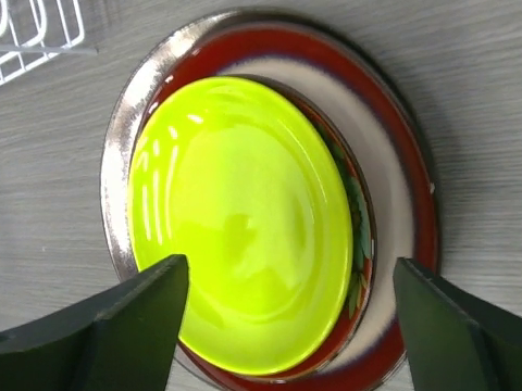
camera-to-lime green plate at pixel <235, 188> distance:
22.1 centimeters
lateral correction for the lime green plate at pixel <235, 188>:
Left
